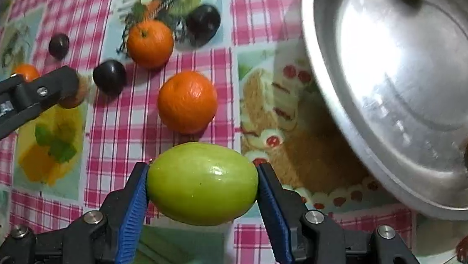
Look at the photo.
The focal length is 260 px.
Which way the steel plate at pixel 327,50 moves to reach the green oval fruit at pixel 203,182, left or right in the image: left.
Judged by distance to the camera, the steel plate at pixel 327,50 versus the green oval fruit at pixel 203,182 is farther.
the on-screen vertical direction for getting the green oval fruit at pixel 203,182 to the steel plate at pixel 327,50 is up
